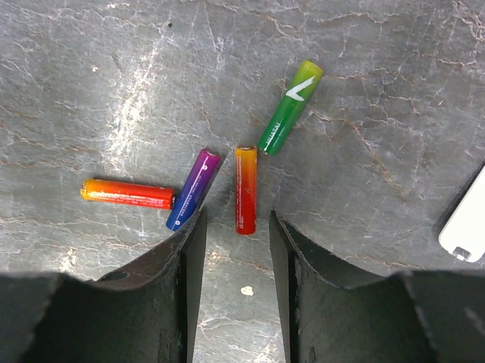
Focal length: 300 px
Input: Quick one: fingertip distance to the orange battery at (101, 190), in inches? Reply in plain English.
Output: From the end effector fingertips to the orange battery at (101, 190) it is 2.6 in.
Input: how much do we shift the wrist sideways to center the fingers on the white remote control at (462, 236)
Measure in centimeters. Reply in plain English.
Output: Laterally, the white remote control at (462, 236) lies away from the gripper tips by 11.5 cm to the right.
